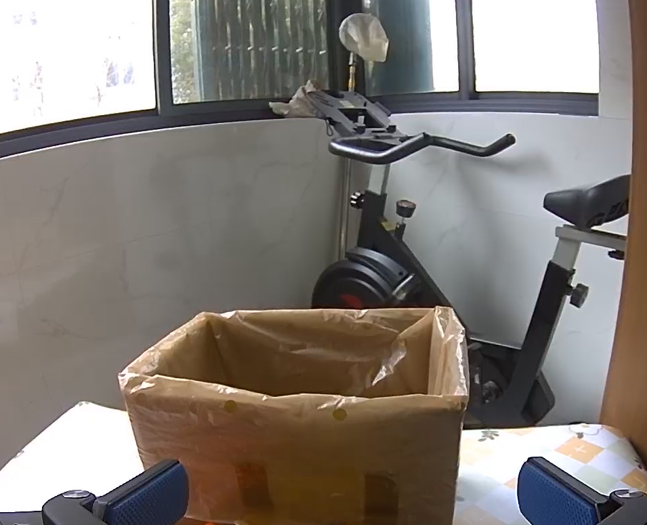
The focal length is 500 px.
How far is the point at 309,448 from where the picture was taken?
38.4cm

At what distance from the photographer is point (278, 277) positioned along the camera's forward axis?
1646 mm

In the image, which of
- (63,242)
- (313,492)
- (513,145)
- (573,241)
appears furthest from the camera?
(513,145)

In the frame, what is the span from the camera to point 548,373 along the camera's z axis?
136.1cm

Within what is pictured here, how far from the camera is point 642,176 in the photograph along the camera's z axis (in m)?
0.596

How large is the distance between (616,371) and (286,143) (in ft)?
3.970

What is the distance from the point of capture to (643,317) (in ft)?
2.037

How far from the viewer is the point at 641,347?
62.9 cm

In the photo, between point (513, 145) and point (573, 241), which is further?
point (513, 145)

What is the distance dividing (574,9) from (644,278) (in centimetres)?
106.8

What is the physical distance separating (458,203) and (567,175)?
385mm

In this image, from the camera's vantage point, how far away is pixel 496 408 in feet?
4.017

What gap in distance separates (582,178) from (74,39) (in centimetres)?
150.7

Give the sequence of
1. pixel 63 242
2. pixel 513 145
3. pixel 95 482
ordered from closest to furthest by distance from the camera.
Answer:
1. pixel 95 482
2. pixel 63 242
3. pixel 513 145

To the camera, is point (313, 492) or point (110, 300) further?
point (110, 300)

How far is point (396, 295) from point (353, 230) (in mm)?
447

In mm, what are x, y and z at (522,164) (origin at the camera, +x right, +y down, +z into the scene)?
(555, -293, 1352)

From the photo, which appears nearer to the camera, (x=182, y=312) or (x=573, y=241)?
(x=573, y=241)

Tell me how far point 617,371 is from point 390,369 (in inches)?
15.38

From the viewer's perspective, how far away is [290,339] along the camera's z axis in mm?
583

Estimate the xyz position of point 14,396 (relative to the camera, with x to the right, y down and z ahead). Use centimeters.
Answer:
(-79.9, 30.8, 109.2)

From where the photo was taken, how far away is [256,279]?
1.592 meters

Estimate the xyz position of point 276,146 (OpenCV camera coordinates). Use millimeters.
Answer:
(-148, -369, 1572)
